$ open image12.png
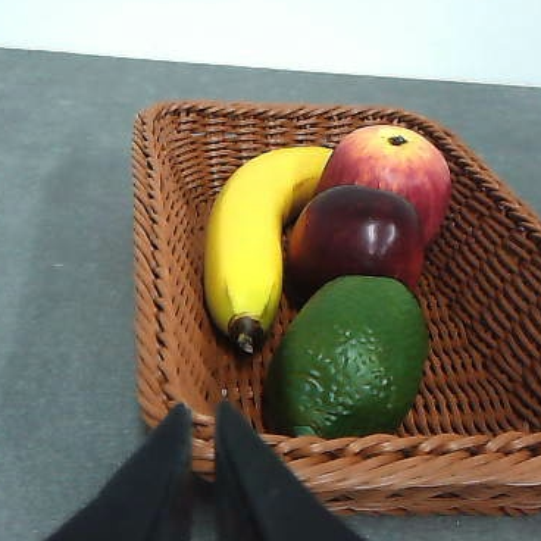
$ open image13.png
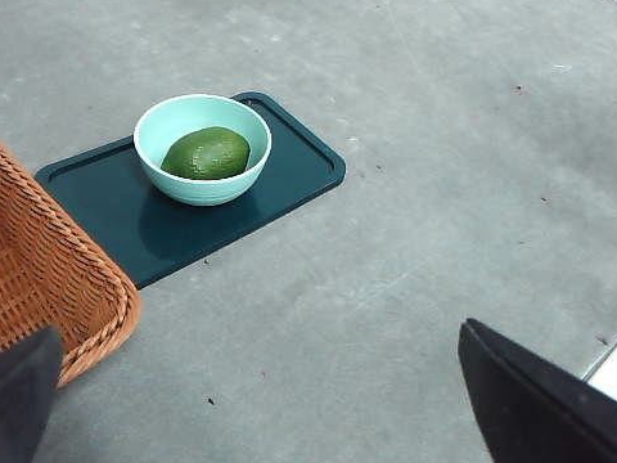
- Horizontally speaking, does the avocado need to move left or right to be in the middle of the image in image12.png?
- left
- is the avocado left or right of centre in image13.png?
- left
